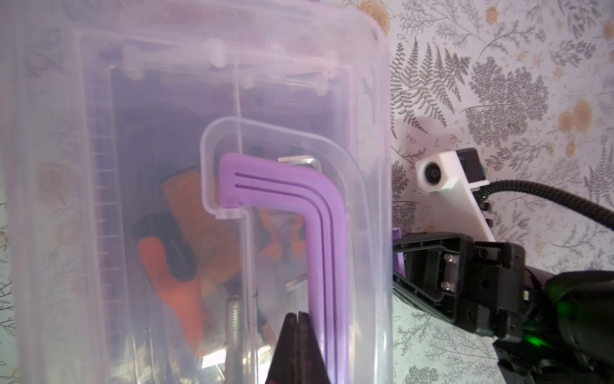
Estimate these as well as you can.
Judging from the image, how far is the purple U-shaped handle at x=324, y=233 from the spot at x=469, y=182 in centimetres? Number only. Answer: 18
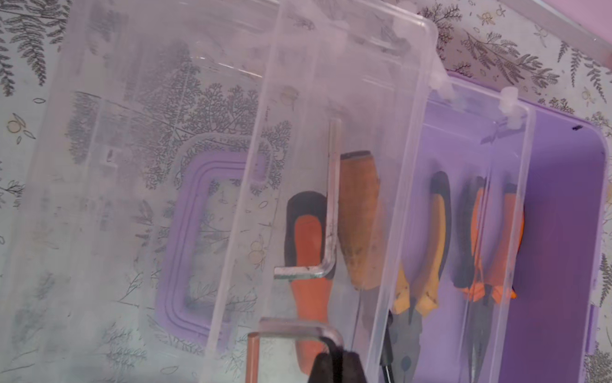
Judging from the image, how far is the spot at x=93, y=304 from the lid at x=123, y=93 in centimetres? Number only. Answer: 14
